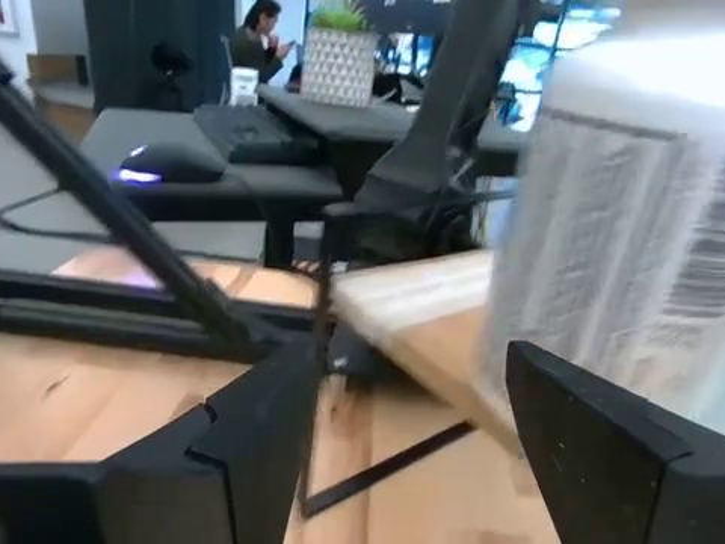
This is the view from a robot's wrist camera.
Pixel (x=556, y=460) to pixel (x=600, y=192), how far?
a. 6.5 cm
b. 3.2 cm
a. 6.5 cm
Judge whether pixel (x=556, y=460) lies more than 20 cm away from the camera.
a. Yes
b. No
b. No
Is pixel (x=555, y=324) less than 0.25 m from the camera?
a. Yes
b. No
a. Yes
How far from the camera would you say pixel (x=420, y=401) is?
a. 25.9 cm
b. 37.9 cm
b. 37.9 cm
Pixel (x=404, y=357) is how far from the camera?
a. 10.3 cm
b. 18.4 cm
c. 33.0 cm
b. 18.4 cm
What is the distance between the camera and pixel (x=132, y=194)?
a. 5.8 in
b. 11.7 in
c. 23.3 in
c. 23.3 in
